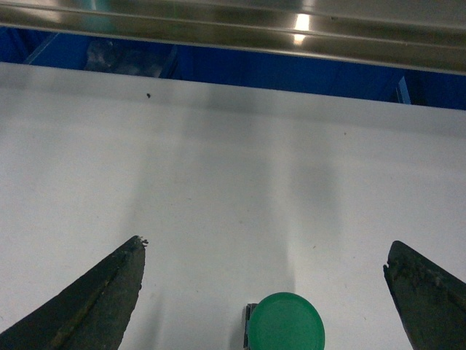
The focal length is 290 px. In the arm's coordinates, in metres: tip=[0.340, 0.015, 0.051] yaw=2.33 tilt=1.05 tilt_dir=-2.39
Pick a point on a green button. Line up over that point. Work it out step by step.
Green button: pixel (287, 321)
Going straight down, the gripper lands at: (248, 299)
Error right in the picture ~ 0.015 m
Error up in the picture ~ -0.020 m
Picture right, in the arm's axes = (cos(yaw), sin(yaw)) = (cos(2.33), sin(2.33)) = (-0.688, 0.725)
Picture up, in the arm's axes = (-sin(yaw), cos(yaw)) = (-0.725, -0.688)
Move = error right * picture right + error up * picture up = 0.015 * (-0.688, 0.725) + (-0.020) * (-0.725, -0.688) = (0.004, 0.025) m
Goal = tip + move = (0.340, 0.015) + (0.004, 0.025) = (0.344, 0.040) m
Length of the move = sqrt(0.004**2 + 0.025**2) = 0.025 m
Lined up already (within 0.02 m)? 0.025 >= 0.02, so no
